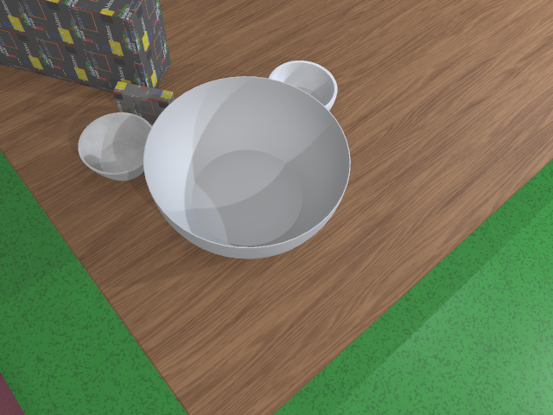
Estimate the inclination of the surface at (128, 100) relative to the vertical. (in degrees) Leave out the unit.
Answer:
0
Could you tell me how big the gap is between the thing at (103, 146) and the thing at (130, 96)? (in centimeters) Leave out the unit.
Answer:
2.0
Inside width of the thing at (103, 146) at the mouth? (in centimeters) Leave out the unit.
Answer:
9.6
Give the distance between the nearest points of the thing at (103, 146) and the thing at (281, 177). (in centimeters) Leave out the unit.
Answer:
2.0
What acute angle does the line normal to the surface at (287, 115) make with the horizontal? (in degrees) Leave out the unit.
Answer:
22
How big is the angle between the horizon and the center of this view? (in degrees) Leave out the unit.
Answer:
61
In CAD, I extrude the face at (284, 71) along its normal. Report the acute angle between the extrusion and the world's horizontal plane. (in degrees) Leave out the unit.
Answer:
9
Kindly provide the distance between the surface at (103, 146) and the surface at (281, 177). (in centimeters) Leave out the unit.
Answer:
25.4
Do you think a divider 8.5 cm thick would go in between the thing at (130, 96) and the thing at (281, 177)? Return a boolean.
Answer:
false
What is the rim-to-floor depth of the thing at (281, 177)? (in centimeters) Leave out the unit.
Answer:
9.9
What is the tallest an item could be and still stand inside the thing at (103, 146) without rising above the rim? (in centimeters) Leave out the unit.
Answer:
3.9
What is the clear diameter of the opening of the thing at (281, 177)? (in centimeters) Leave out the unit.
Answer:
24.3
